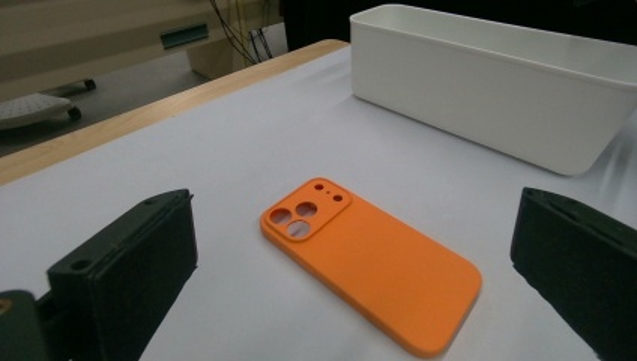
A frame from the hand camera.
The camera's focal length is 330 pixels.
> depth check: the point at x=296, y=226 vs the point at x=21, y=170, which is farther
point at x=21, y=170
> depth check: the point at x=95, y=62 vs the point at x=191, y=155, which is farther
point at x=95, y=62
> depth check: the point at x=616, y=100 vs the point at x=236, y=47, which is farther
point at x=236, y=47
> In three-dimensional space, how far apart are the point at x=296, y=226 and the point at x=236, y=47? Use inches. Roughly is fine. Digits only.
58
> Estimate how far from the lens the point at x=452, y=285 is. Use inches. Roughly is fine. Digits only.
8
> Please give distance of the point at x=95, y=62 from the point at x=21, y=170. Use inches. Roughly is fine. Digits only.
43
